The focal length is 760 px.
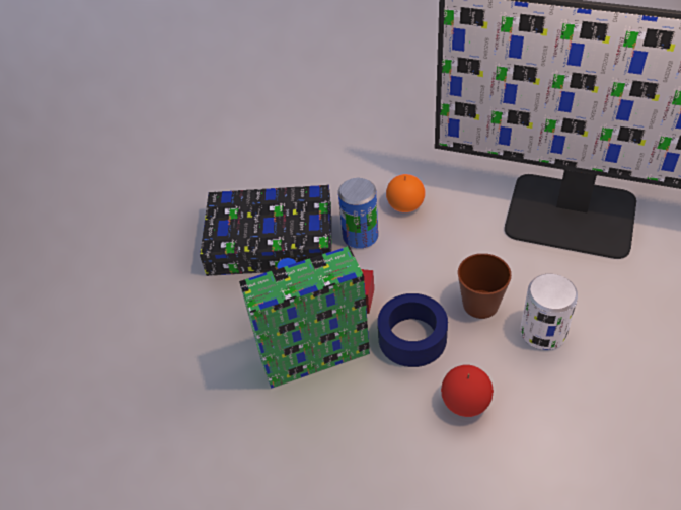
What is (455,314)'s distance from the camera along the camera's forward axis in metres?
1.262

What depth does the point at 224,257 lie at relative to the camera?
1.315 metres

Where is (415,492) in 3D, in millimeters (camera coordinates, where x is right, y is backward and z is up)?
(107, -1068, -336)

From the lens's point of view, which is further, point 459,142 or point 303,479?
point 459,142

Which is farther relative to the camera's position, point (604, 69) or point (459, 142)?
point (459, 142)

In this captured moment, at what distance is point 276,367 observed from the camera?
115.7 centimetres

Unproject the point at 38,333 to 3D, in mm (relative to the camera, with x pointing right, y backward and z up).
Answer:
(-520, -1297, -135)

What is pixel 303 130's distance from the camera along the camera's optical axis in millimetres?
1597

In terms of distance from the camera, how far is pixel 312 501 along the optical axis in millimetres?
1070

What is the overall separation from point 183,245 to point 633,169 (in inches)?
31.63

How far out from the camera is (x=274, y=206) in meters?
1.375

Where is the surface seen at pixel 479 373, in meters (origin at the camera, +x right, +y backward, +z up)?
(0.204, -1.109, -0.175)

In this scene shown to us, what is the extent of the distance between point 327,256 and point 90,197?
2.115 ft

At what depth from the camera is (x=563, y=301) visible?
113.0cm

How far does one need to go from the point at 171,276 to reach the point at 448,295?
1.620ft

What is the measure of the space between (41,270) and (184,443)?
1.566ft

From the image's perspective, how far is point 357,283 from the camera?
1077 millimetres

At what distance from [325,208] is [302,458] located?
1.505 ft

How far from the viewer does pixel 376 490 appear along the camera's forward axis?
107.4cm

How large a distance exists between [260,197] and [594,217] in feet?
1.993
